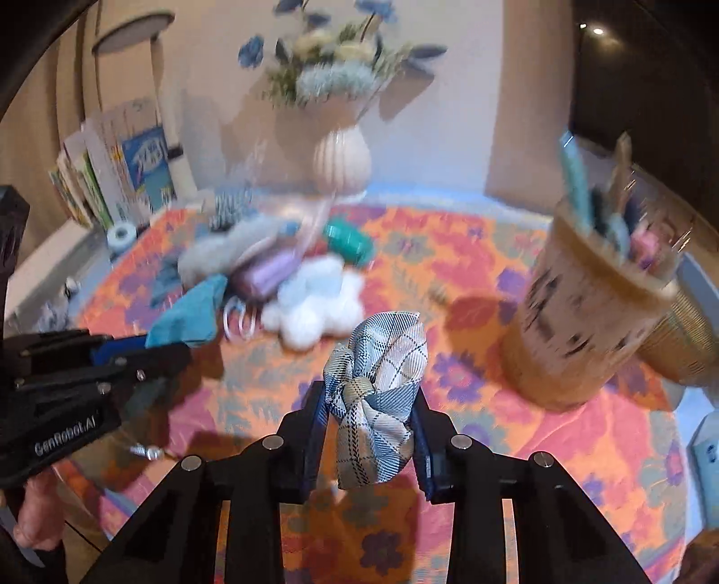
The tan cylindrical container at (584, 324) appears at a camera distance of 108 millimeters.
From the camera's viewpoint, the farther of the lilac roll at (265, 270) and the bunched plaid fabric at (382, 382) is the lilac roll.
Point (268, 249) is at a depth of 192 millimeters.
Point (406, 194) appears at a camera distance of 415 millimeters.
